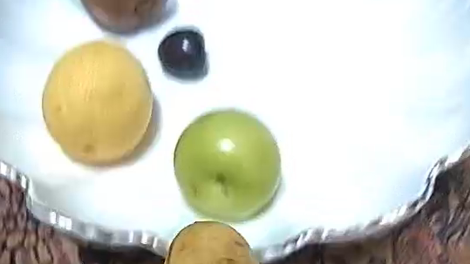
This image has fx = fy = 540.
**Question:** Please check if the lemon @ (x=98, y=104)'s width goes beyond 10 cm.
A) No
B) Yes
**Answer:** A) No

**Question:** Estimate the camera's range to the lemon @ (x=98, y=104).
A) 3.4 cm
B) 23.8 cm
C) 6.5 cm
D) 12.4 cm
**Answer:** B) 23.8 cm

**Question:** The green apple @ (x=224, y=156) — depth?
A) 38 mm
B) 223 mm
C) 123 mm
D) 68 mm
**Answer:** B) 223 mm

